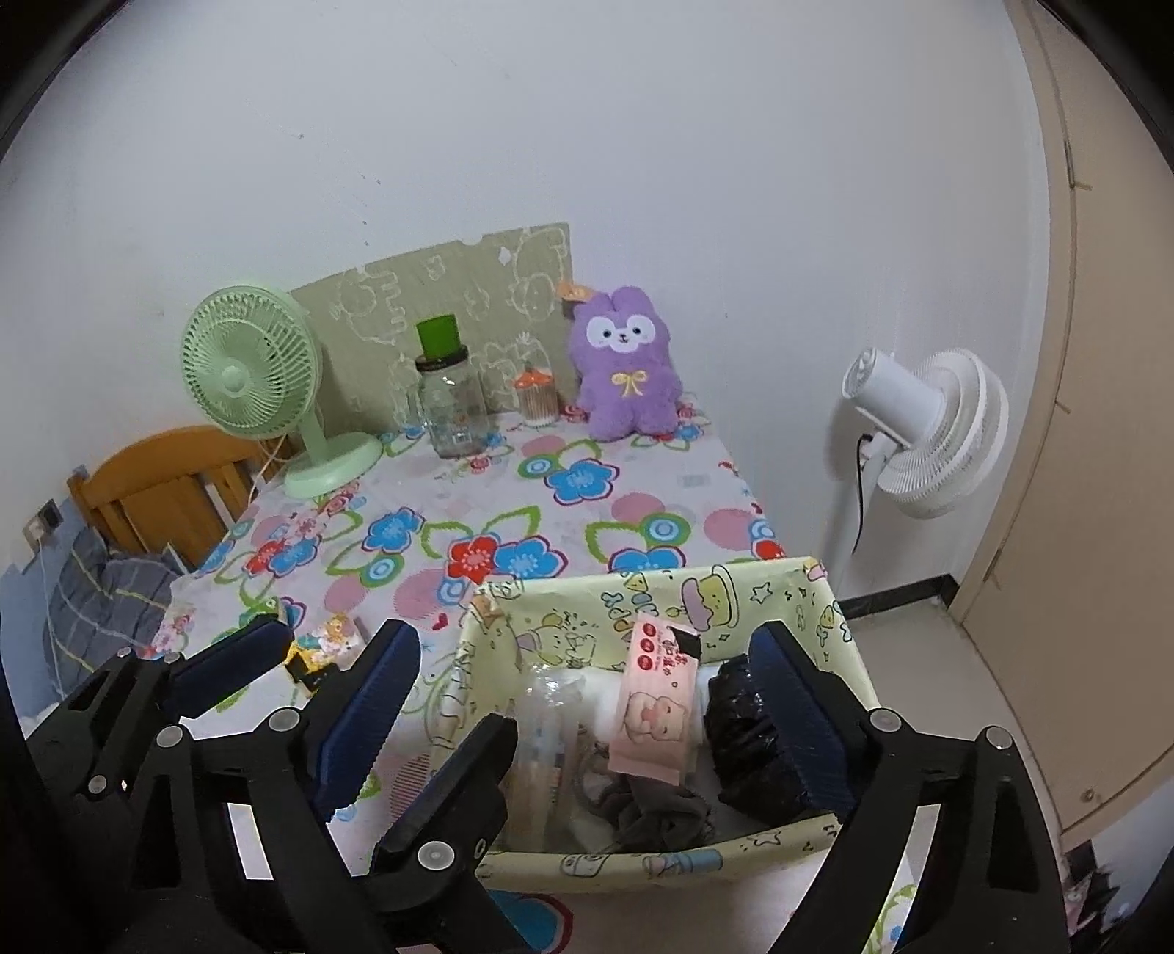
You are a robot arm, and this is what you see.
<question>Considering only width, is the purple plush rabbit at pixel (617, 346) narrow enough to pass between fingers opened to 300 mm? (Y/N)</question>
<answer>Y</answer>
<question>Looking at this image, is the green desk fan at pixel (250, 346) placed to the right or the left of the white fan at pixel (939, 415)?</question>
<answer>left</answer>
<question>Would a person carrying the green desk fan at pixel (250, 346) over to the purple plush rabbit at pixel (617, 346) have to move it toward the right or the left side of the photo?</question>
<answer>right</answer>
